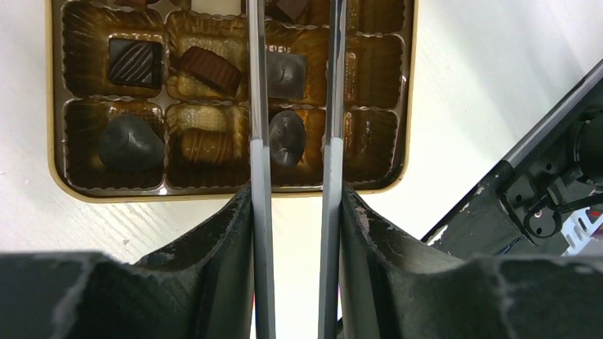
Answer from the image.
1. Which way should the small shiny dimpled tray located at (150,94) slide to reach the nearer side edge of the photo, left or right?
Left.
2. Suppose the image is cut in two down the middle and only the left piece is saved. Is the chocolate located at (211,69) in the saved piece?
Yes.
